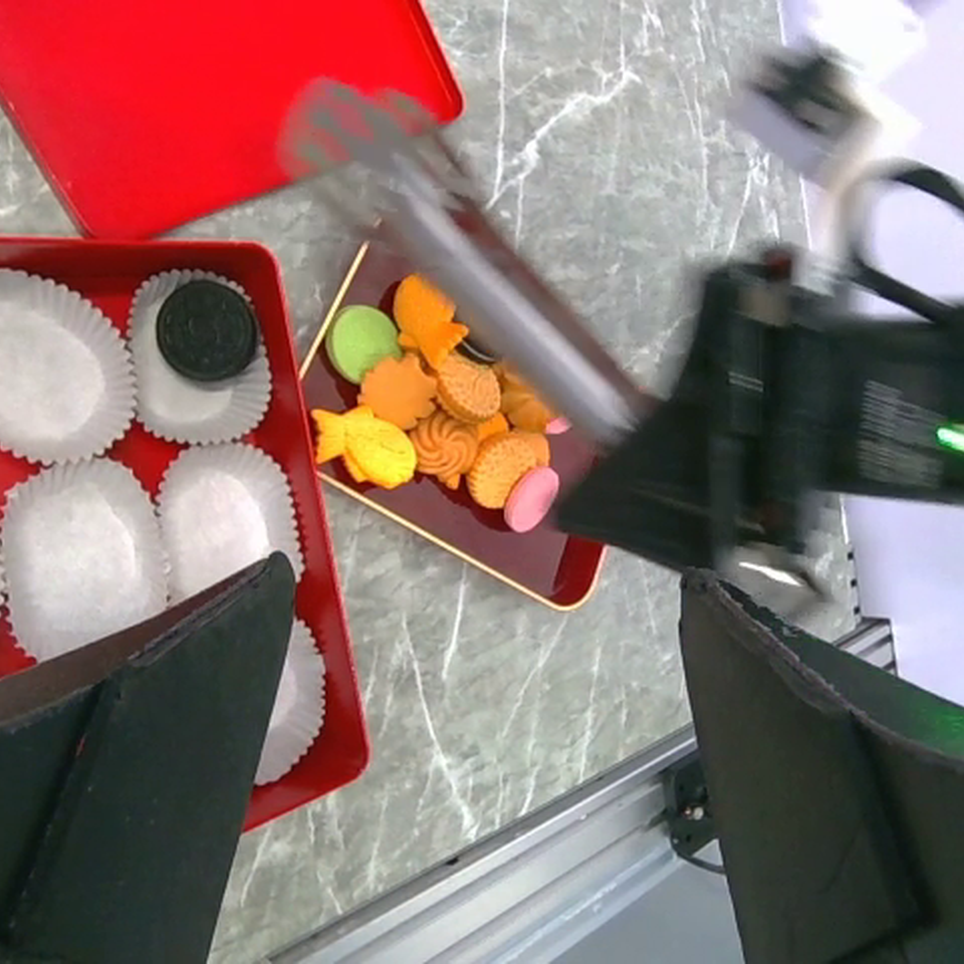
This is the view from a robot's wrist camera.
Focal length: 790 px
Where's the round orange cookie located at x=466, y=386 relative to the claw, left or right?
Confirmed: left.

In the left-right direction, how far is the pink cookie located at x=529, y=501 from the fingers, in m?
0.011 meters right, more or less.

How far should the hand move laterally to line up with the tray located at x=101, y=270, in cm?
Should be 17.2 centimeters left.

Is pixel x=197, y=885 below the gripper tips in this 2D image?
Yes.

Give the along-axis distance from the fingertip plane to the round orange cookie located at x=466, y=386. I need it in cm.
I'd say 24.4 centimeters.

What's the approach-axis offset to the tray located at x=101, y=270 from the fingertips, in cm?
Around 19.7 centimeters forward.

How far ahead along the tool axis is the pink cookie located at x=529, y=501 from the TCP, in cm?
22.1 centimeters.

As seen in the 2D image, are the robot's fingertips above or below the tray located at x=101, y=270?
The robot's fingertips appear below the tray located at x=101, y=270 in the 2D image.

